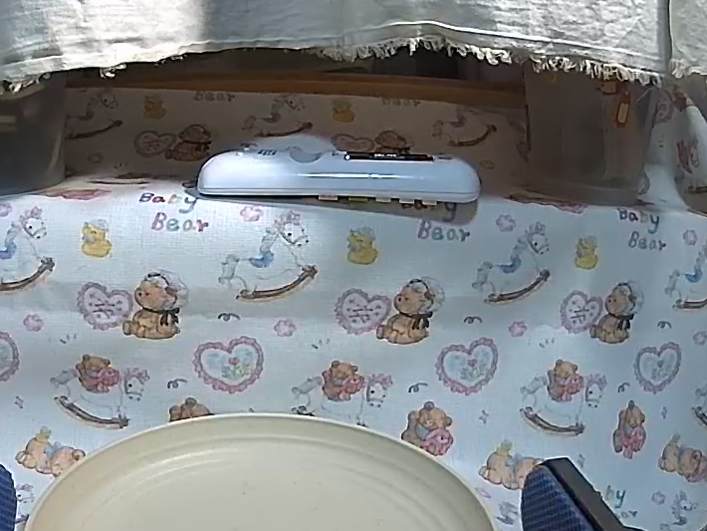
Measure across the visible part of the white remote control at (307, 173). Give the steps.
Actual size ≈ 13.9 cm
Endpoints: (201, 169), (478, 180)
Apparent size = √((478 - 201)² + (180 - 169)²) = 277 px
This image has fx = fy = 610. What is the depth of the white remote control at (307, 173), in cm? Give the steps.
Distance from the camera = focal length · actual size / apparent size = 610 · 13.9 / 277 = 30.6 cm
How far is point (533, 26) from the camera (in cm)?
22.1
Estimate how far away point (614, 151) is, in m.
0.308
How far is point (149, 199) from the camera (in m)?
0.307
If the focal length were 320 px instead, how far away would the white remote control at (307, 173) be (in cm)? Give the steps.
Distance from the camera = focal length · actual size / apparent size = 320 · 13.9 / 277 = 16.1 cm
